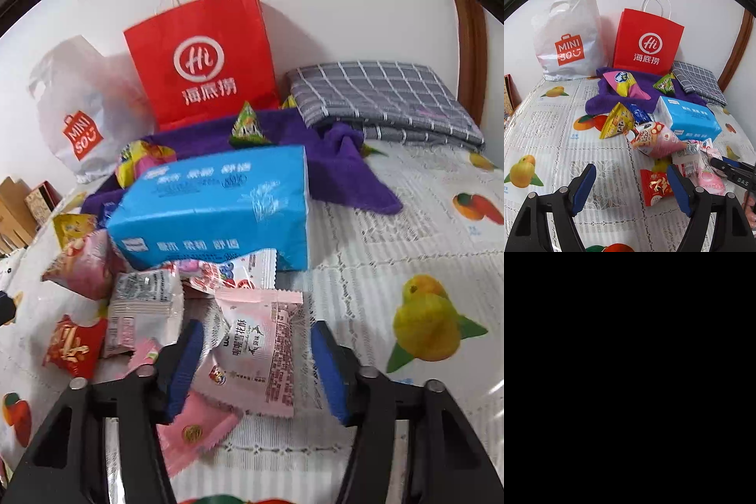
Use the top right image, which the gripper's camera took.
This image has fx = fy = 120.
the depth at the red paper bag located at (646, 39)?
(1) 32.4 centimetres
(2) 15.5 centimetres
1

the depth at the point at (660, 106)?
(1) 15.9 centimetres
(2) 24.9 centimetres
2

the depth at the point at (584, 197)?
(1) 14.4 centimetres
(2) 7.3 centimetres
2

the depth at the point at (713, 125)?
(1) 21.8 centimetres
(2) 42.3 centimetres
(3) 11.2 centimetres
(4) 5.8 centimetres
1

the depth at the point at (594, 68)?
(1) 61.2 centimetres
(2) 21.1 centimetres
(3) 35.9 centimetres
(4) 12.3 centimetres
3

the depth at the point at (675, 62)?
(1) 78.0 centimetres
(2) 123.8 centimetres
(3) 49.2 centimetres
3

